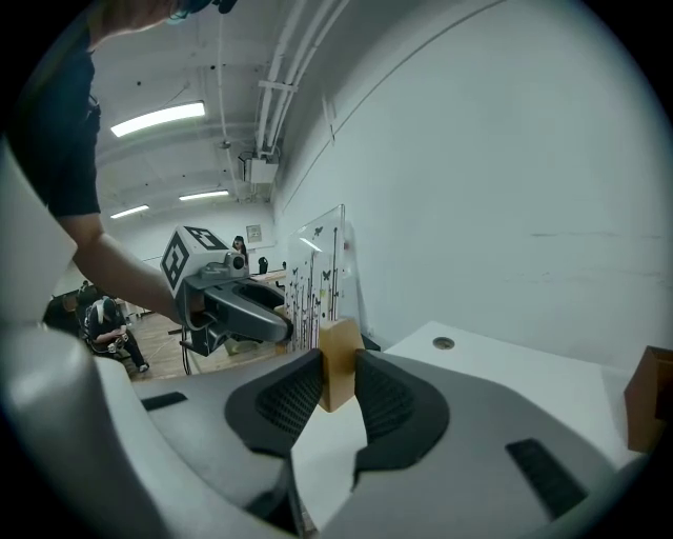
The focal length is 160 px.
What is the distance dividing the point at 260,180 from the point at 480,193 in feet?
12.158

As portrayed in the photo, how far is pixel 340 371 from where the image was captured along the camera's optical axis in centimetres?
10.2

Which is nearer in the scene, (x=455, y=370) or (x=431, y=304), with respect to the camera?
(x=455, y=370)

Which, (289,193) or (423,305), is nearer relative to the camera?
(423,305)

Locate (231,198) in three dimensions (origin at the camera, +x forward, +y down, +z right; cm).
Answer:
(394.2, -211.6, -314.4)

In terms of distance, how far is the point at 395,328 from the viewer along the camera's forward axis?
1.017m

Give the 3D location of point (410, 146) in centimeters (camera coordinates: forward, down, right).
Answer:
(66.0, -63.8, 37.1)

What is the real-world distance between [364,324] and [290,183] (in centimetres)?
263.8

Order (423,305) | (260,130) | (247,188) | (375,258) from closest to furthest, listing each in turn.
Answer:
1. (423,305)
2. (375,258)
3. (260,130)
4. (247,188)

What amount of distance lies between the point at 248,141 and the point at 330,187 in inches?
85.92

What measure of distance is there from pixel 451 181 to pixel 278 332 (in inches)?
31.83

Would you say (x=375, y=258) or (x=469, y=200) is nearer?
(x=469, y=200)

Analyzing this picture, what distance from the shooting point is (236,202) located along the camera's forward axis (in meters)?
4.226

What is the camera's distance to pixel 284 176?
2943 mm

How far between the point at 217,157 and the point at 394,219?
12.660ft

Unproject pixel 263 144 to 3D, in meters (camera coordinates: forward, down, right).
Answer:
(1.910, -1.901, -1.139)

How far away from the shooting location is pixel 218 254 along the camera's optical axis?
0.558ft

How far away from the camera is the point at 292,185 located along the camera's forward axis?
2.511 m

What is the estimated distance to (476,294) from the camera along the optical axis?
545 millimetres

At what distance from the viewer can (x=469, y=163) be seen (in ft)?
1.503

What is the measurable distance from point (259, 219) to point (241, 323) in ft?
17.739

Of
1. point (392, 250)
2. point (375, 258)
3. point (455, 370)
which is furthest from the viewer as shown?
point (375, 258)

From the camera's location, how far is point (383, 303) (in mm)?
1097
